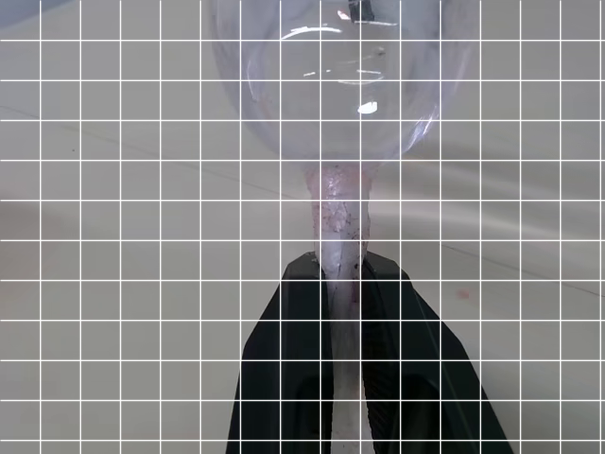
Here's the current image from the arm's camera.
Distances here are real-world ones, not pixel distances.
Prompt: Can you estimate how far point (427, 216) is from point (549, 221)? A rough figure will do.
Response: 6 cm

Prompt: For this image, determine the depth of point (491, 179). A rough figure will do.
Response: 22 cm

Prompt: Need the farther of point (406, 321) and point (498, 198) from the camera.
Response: point (498, 198)

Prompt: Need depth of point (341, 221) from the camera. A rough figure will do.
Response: 9 cm

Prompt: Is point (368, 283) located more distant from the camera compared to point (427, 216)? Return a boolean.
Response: false

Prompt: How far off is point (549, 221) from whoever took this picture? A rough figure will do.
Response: 19 cm

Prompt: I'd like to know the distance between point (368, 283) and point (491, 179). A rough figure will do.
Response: 18 cm

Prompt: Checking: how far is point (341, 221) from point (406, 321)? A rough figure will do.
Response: 3 cm

